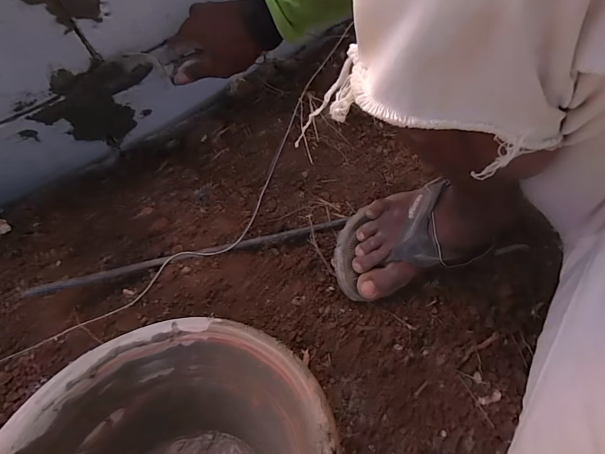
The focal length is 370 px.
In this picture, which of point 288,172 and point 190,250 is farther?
point 288,172

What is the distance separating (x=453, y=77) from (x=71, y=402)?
371 millimetres

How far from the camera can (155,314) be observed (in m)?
0.41

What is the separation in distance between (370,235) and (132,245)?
28.6 cm

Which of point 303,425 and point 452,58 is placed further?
point 303,425

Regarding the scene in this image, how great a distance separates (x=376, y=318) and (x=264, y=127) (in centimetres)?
30.4

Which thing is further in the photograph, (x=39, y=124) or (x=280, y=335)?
(x=39, y=124)

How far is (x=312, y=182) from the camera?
1.683 ft

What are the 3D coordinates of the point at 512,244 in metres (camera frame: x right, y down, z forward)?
(0.301, 0.025, 0.533)

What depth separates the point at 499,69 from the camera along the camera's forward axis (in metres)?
0.16

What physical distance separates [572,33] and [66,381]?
40.4cm

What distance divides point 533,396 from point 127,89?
602mm

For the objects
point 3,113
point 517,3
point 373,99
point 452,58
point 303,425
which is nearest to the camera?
point 517,3

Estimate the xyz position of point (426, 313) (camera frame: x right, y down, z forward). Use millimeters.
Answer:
(166, 115, 497)

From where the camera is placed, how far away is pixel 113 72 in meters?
0.47

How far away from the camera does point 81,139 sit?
0.55 metres

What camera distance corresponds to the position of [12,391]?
1.283 feet

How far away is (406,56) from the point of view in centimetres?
15.6

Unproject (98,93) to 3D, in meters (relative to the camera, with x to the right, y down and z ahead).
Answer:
(-0.276, -0.180, 0.503)

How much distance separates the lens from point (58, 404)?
0.31 m

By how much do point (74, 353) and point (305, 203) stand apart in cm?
31.7

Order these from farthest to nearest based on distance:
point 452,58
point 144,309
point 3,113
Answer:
point 3,113
point 144,309
point 452,58

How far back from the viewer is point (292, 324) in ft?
1.48
